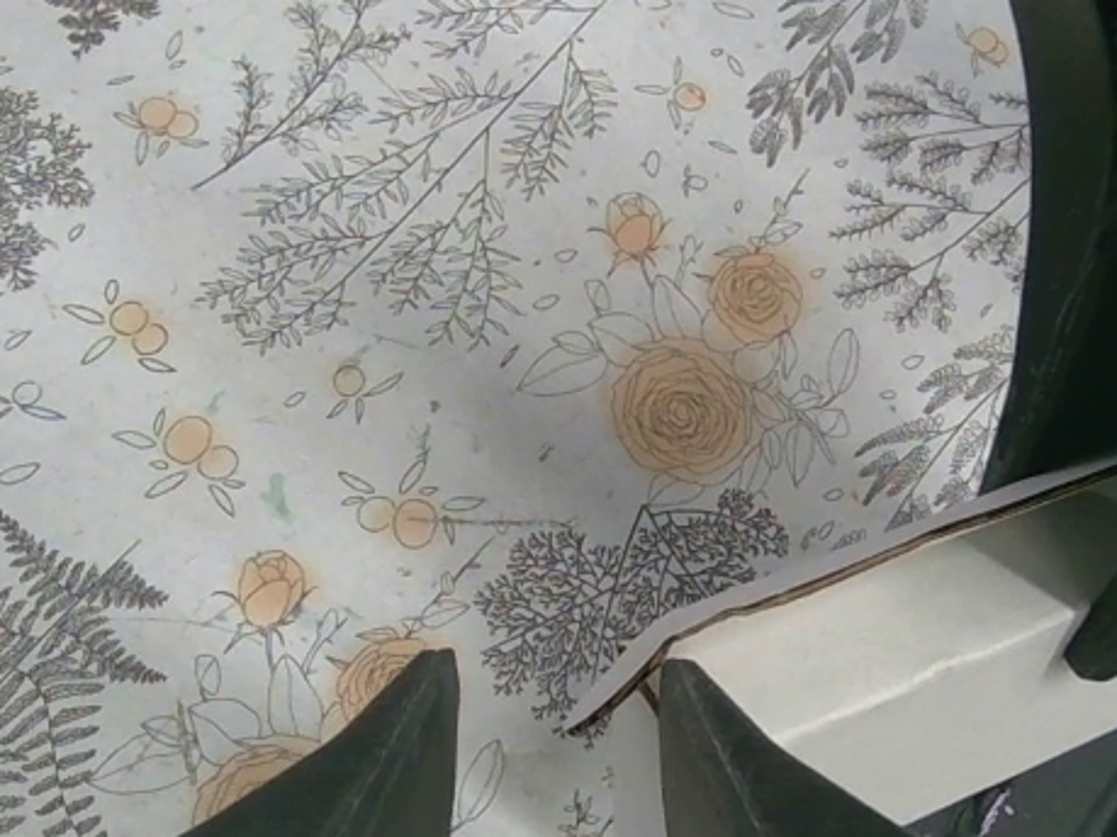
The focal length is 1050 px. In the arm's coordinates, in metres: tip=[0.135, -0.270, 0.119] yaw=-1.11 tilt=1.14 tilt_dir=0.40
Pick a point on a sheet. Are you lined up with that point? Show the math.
Sheet: at (205, 327)
Going straight down, the gripper lands at: (509, 742)
Offset right in the picture ≈ -0.082 m
Offset up in the picture ≈ 0.105 m
Picture right, in the arm's axes = (cos(yaw), sin(yaw)) = (cos(-1.11), sin(-1.11)) = (0.445, -0.896)
Picture up, in the arm's axes = (-sin(yaw), cos(yaw)) = (0.896, 0.445)
Move = offset right × picture right + offset up × picture up = -0.082 × (0.445, -0.896) + 0.105 × (0.896, 0.445) = (0.058, 0.120) m
New position = tip + move = (0.135, -0.270) + (0.058, 0.120) = (0.193, -0.150) m
Length of the move = √(0.058² + 0.120²) = 0.133 m
Lined up (within 0.02 m)? 0.133 ≥ 0.02, so no
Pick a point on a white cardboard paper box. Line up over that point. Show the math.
White cardboard paper box: at (894, 670)
Going straight down, the gripper lands at: (509, 742)
Offset right in the picture ≈ 0.053 m
Offset up in the picture ≈ 0.003 m
Picture right, in the arm's axes = (cos(yaw), sin(yaw)) = (cos(-1.11), sin(-1.11)) = (0.445, -0.896)
Picture up, in the arm's axes = (-sin(yaw), cos(yaw)) = (0.896, 0.445)
Move = offset right × picture right + offset up × picture up = 0.053 × (0.445, -0.896) + 0.003 × (0.896, 0.445) = (0.026, -0.046) m
New position = tip + move = (0.135, -0.270) + (0.026, -0.046) = (0.161, -0.316) m
Length of the move = √(0.026² + (-0.046)²) = 0.053 m
Lined up to begin with (within 0.02 m)? 0.053 ≥ 0.02, so no
